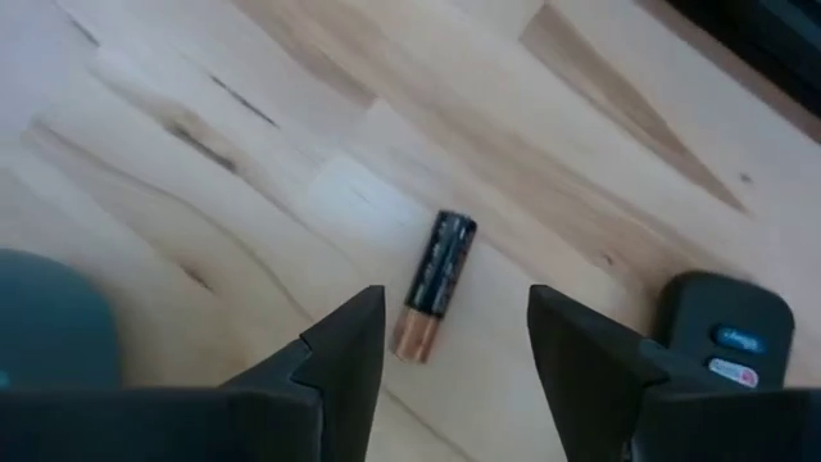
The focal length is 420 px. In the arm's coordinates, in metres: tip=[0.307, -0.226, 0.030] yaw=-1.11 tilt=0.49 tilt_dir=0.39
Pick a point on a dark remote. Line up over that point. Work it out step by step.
Dark remote: pixel (725, 339)
Going straight down, the gripper lands at: (446, 299)
Error right in the picture ≈ 0.083 m
Error up in the picture ≈ -0.011 m
Picture right, in the arm's axes = (cos(yaw), sin(yaw)) = (cos(-1.11), sin(-1.11)) = (0.445, -0.896)
Picture up, in the arm's axes = (-sin(yaw), cos(yaw)) = (0.896, 0.445)
Move = error right × picture right + error up × picture up = 0.083 × (0.445, -0.896) + (-0.011) × (0.896, 0.445) = (0.027, -0.079) m
New position = tip + move = (0.307, -0.226) + (0.027, -0.079) = (0.334, -0.305) m
Distance to move = √(0.027² + (-0.079)²) = 0.083 m
Lined up before the move (within 0.02 m)? 0.083 ≥ 0.02, so no
